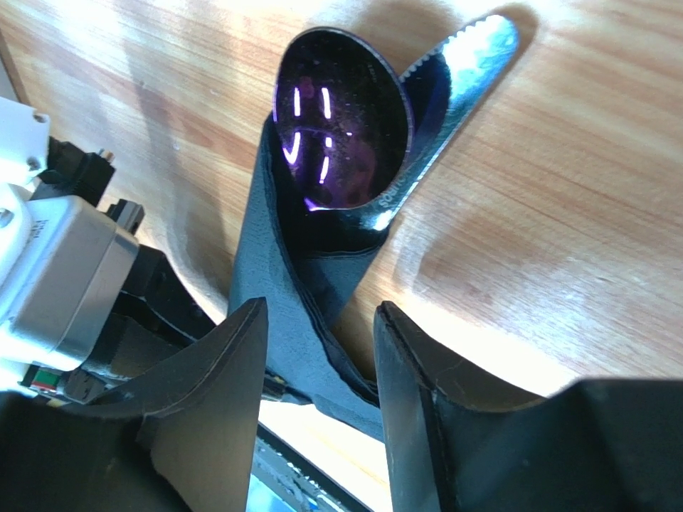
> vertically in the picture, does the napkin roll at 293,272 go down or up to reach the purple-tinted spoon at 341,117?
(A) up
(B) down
A
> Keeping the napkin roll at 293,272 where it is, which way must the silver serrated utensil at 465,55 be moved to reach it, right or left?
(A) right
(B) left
B
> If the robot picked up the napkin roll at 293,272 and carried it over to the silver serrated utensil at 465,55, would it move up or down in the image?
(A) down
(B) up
B
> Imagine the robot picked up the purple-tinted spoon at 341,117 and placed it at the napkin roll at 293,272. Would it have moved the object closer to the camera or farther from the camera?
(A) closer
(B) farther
B
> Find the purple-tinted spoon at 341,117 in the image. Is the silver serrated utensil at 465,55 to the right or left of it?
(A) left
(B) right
B
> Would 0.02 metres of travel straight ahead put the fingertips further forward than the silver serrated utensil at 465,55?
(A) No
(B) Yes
B
